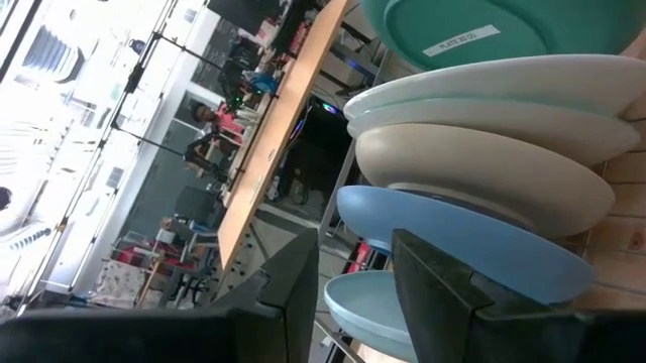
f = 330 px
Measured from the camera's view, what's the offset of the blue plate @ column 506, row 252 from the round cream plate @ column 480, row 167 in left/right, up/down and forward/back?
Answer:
0.007 m right, then 0.049 m down, then 0.017 m back.
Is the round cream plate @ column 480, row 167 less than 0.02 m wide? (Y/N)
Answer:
N.
